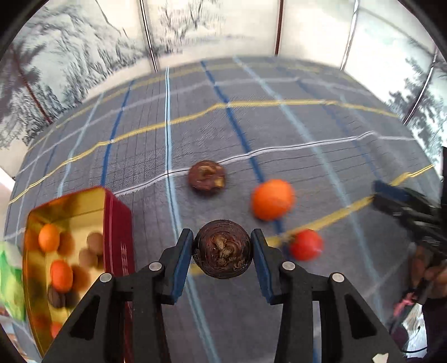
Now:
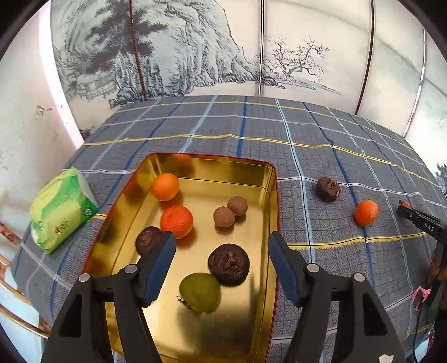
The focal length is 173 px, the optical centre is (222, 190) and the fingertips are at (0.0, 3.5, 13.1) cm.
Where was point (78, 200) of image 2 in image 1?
[12, 274]
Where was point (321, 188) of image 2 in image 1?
[191, 183]
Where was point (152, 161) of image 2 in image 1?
[34, 218]
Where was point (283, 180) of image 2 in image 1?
[146, 185]
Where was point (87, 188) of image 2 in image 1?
[17, 254]
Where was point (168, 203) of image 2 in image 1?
[59, 250]
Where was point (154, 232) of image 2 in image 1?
[52, 289]
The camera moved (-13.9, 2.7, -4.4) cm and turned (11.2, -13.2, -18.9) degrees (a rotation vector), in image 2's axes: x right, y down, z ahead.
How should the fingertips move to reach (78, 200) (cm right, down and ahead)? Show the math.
Same point in image 1: (12, 274)
Lens distortion: significant, but it mostly cancels in the depth
Corrected for the turn = (12, 274) rotated by (-11.2, 13.2, 18.9) degrees = (63, 236)
Shift in y = 236 − 200 = 36 px
Pixels from centre = 236 − 190 = 46 px
Depth = (focal length × move down − pixels from centre × move ahead) ÷ shift = (173 × 2.7 − 46 × (-4.4)) ÷ 36 = (467.1 − (-202.4)) ÷ 36 = 669.5 ÷ 36 = 18.6 cm
Right of the camera ≈ -21.0 cm
Down from the camera ≈ 1.5 cm
Offset = (right, down, depth) − fingertips = (-21.0, 1.5, 18.6) − (0.0, 3.5, 13.1) = (-21.0, -2.0, 5.5) cm
Between the fingers? no
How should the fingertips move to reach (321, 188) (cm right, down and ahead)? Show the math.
Same point in image 1: (191, 183)
Lens distortion: too large to triangulate
Estimated depth ≈ 22.3 cm
Right of the camera ≈ 14.5 cm
Down from the camera ≈ -0.2 cm
Offset = (right, down, depth) − fingertips = (14.5, -0.2, 22.3) − (0.0, 3.5, 13.1) = (14.5, -3.7, 9.2) cm
Between the fingers? no
